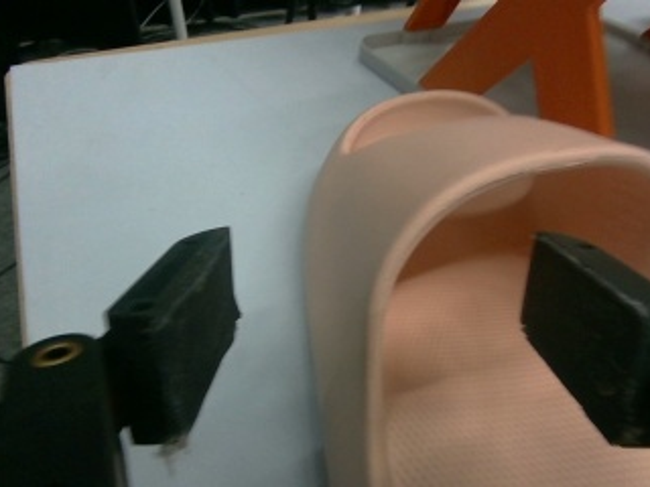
Q: Please report the distance between the lens and point [634, 94]. Report lengths in cm.
A: 29.8 centimeters.
Q: depth of point [74, 53]
Report lengths in cm.
A: 162.6 centimeters.
Q: Identify whichever of point [216, 404] and point [29, 130] lies farther from the camera.
A: Point [29, 130].
Q: Say how much deeper point [441, 104] sits than point [573, 419]. Report lengths in cm.
A: 8.7 centimeters.
Q: Say whether point [157, 412] is located less than 20 centimeters from the camera that shot this. Yes or no?
A: Yes.
